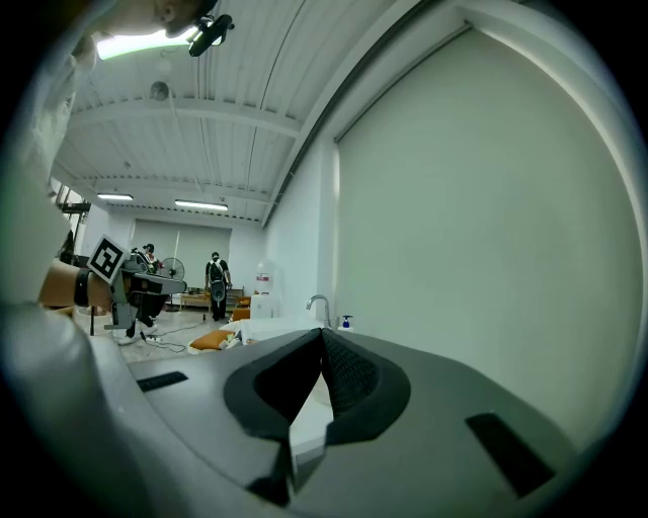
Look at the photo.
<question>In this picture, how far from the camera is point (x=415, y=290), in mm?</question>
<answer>approx. 612 millimeters</answer>
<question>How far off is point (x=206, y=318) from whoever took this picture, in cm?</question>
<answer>approx. 279.4 centimeters</answer>
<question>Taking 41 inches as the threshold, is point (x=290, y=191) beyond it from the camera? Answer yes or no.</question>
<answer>yes</answer>
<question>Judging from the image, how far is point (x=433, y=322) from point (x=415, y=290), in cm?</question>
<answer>approx. 15.5 centimeters</answer>
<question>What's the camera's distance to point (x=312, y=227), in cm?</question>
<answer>approx. 129.0 centimeters</answer>
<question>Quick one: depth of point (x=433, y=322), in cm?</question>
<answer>approx. 51.5 centimeters</answer>
